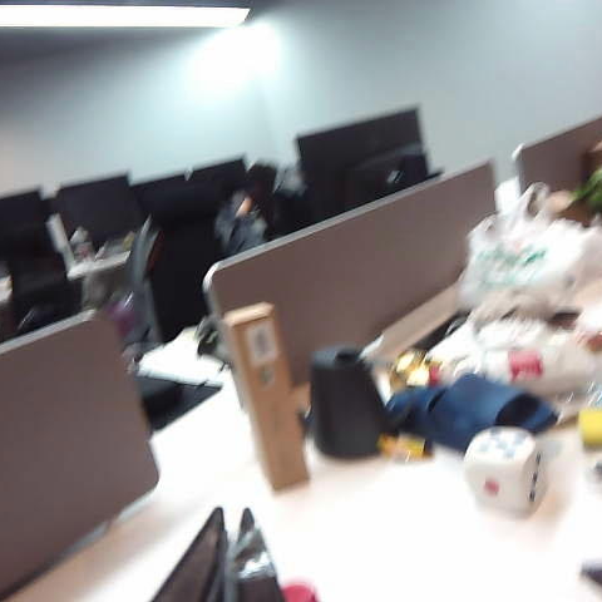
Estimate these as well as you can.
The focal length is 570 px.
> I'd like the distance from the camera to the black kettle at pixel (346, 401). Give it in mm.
Approximately 927 mm.
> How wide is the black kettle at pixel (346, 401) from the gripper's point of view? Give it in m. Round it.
Around 0.12 m across.
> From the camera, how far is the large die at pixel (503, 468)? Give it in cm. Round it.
Roughly 72 cm from the viewpoint.
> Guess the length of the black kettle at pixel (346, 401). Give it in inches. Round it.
I'd say 7 in.
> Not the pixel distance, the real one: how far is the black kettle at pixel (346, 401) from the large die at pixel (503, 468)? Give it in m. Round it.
It comes to 0.27 m.
